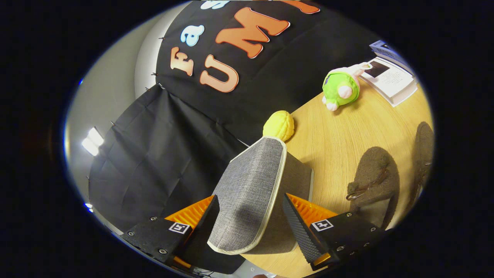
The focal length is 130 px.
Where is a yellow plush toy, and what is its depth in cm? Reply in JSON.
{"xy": [278, 128], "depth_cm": 50.2}
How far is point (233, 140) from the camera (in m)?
1.151
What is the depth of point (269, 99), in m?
0.777
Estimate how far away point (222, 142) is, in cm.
109.1
